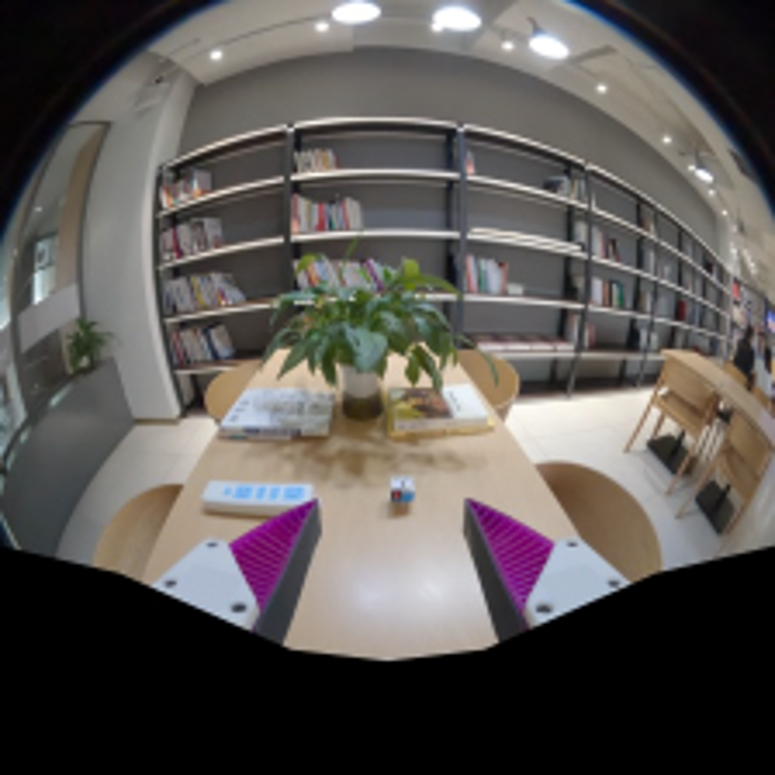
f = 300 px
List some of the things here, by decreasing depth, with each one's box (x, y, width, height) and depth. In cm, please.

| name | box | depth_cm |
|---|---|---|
| book | [187, 170, 24, 27] | 139.6 |
| wooden chair | [457, 349, 62, 70] | 98.4 |
| wooden chair | [204, 360, 55, 62] | 92.2 |
| book | [388, 384, 103, 48] | 65.6 |
| book | [218, 388, 118, 51] | 64.4 |
| green potted plant | [263, 259, 211, 160] | 47.1 |
| wooden chair | [536, 464, 128, 117] | 45.8 |
| small puzzle cube | [391, 477, 24, 25] | 42.7 |
| white power strip | [201, 481, 114, 35] | 41.3 |

